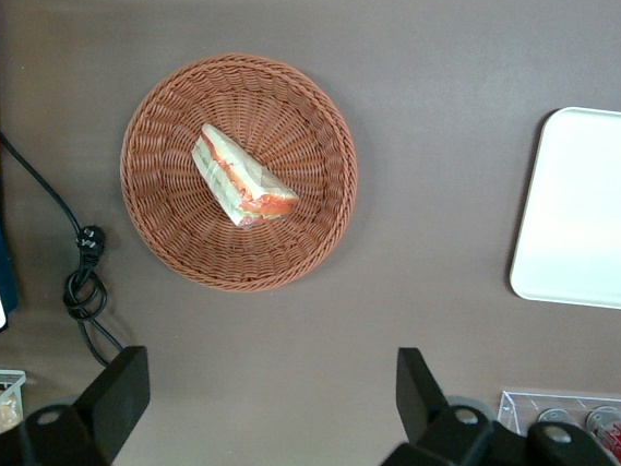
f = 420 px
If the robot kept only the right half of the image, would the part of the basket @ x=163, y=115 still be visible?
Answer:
No.
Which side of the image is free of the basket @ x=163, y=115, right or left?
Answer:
Right.
